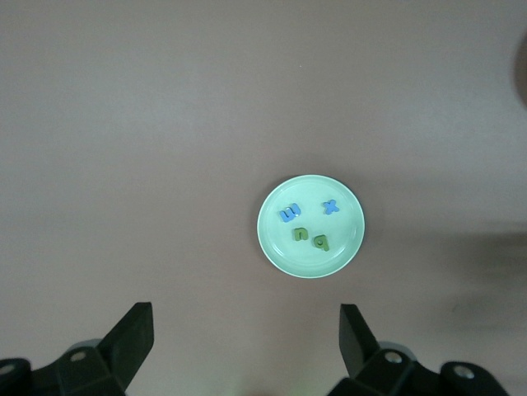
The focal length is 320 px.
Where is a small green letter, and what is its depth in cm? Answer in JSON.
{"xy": [321, 241], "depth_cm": 61.8}
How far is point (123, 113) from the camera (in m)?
0.587
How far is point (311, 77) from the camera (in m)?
0.571
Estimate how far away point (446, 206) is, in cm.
61.2
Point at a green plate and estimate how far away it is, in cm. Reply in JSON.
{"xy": [310, 227], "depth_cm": 61.9}
